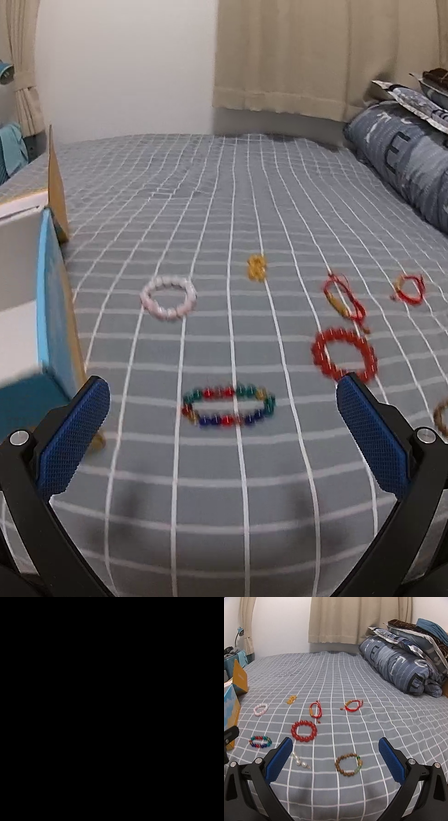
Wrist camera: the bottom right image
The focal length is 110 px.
Q: How far is the grey checked bedsheet at <368, 693> from me, looking through this camera? Measure in meters. Format: JSON
A: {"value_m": 0.469}
Q: In the actual world, the bed at <351, 680> is how far from the surface at <295, 768>? Measure in meters. Format: JSON
A: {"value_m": 0.561}
Q: Give me the depth of the surface at <290, 652>. Measure in meters. Format: JSON
A: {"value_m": 1.085}
Q: I want the one farther from the camera, the surface at <295, 768> or the surface at <349, 638>. Format: JSON
A: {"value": "surface at <349, 638>"}
Q: closest to cam between the surface at <287, 783> and the bed at <351, 680>? Format: JSON
A: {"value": "surface at <287, 783>"}
